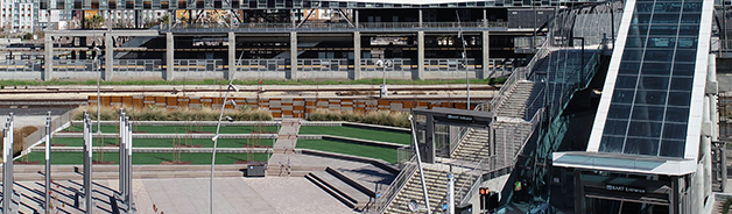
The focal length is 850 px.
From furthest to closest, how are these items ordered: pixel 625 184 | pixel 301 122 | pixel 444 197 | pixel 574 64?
pixel 301 122, pixel 574 64, pixel 444 197, pixel 625 184

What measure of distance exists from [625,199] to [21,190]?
75.6 feet

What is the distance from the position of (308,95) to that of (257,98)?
7.13 m

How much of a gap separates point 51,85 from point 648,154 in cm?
6081

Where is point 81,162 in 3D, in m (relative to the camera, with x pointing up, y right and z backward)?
(-2.57, -13.17, -38.21)

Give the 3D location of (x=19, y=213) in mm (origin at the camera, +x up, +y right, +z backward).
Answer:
(-3796, -12295, -29115)

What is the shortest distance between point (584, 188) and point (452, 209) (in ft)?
13.9

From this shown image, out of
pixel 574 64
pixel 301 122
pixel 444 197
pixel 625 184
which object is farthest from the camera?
pixel 301 122

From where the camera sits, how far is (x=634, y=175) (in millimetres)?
24018

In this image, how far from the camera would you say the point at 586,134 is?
37.9 m

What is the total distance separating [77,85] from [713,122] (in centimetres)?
5567

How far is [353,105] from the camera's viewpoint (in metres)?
54.7

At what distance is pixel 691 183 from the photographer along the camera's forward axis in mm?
25913

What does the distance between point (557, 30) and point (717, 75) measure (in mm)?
9360

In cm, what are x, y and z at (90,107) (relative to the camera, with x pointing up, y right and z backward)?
(-4, -1814, -5446)

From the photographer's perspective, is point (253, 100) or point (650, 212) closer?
point (650, 212)

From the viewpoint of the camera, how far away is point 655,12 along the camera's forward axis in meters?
30.6

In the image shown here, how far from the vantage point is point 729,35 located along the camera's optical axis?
34.6 metres

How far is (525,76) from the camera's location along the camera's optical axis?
3939cm

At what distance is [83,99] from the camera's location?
2372 inches

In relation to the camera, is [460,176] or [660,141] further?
[460,176]

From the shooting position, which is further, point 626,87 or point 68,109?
point 68,109

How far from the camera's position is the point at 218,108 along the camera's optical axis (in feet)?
183
